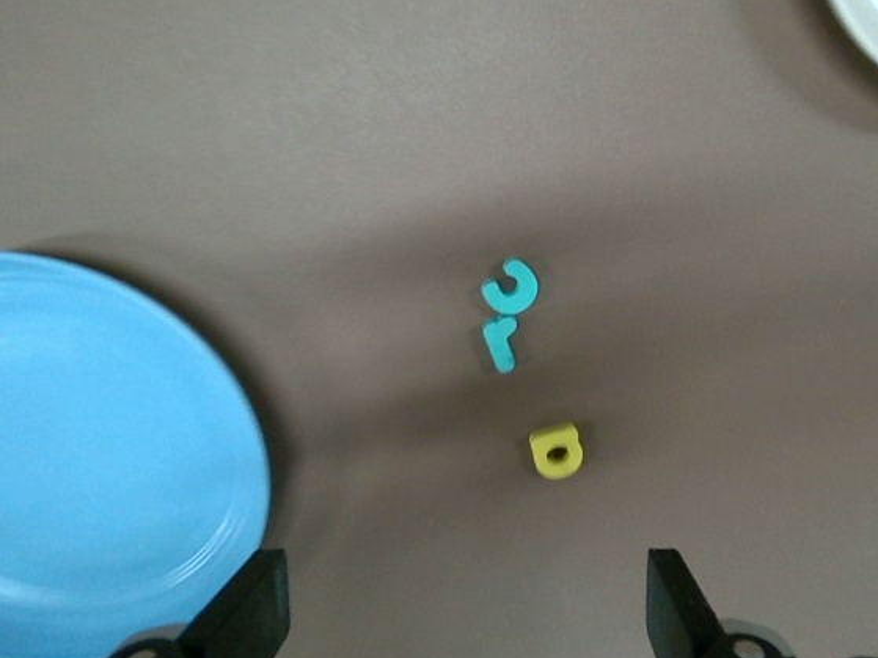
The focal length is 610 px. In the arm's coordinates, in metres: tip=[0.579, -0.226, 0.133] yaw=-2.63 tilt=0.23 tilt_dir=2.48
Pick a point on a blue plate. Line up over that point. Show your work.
Blue plate: pixel (134, 465)
Going straight down, the gripper lands at: (459, 379)
Error right in the picture ≈ -0.153 m
Error up in the picture ≈ -0.031 m
Picture right, in the arm's axes = (cos(yaw), sin(yaw)) = (cos(-2.63), sin(-2.63)) = (-0.872, -0.490)
Picture up, in the arm's axes = (-sin(yaw), cos(yaw)) = (0.490, -0.872)
Move = error right * picture right + error up * picture up = -0.153 * (-0.872, -0.490) + (-0.031) * (0.490, -0.872) = (0.118, 0.102) m
Target = tip + move = (0.579, -0.226) + (0.118, 0.102) = (0.697, -0.124) m
Length of the move = sqrt(0.118^2 + 0.102^2) = 0.156 m
Lined up before moving (within 0.02 m)? 0.156 >= 0.02, so no
